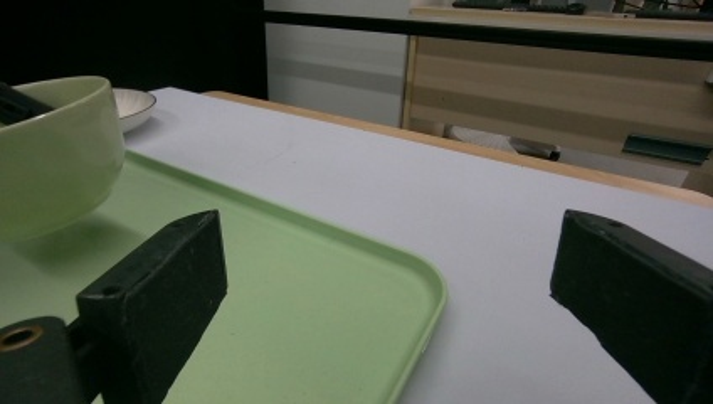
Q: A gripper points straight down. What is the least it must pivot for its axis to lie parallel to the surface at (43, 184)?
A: 10°.
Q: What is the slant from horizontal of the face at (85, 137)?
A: 88°.
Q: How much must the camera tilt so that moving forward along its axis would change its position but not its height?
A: 29°.
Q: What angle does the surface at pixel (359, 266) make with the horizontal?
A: 2°.
